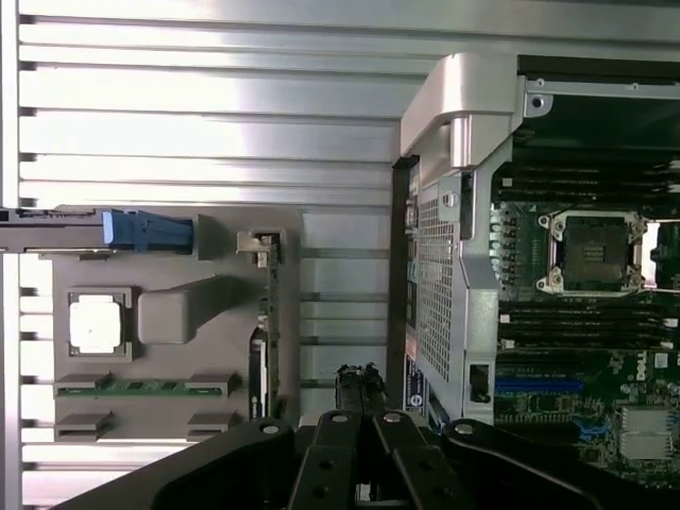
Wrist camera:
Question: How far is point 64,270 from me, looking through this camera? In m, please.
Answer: about 0.363 m

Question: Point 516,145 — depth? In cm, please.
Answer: about 35.3 cm

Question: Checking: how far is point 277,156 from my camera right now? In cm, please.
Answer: about 37.4 cm

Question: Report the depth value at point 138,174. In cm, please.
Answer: about 37.2 cm

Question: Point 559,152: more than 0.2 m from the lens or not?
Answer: yes

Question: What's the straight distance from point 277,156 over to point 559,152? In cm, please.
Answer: about 24.6 cm

